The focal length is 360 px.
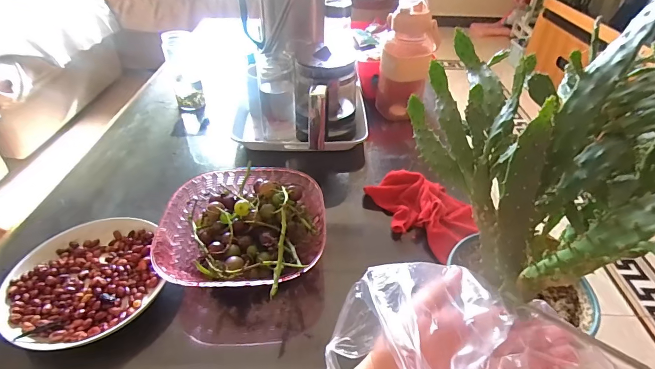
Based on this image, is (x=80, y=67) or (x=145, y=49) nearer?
(x=80, y=67)

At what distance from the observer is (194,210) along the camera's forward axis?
550 millimetres

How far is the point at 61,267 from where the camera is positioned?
50.3 cm

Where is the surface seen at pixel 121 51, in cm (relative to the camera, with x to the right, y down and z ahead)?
(-106.5, -68.5, 187.1)

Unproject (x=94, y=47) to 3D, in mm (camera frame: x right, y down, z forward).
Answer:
(-1085, -638, 1683)

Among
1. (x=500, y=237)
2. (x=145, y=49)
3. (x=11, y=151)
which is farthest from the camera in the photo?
(x=145, y=49)

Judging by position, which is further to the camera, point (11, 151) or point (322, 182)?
point (11, 151)

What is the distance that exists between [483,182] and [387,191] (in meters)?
0.34

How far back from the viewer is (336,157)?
0.83m

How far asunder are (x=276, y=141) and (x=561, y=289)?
545 millimetres

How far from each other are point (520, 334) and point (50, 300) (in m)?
0.54

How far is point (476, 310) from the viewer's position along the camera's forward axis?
0.27 metres

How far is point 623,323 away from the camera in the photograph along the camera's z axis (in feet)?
3.03

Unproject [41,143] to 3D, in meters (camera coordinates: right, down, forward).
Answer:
(-1.209, -0.172, 1.530)

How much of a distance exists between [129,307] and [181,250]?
0.09 metres

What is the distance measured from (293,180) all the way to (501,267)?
368mm

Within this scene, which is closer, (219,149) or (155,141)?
(155,141)

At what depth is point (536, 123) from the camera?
229mm

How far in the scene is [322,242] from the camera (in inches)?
18.88

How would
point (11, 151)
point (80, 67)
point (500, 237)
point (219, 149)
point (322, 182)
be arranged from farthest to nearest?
1. point (80, 67)
2. point (11, 151)
3. point (219, 149)
4. point (322, 182)
5. point (500, 237)

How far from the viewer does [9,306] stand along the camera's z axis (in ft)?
1.49

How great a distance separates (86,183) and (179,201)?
1.001 feet

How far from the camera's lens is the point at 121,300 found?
0.47 metres
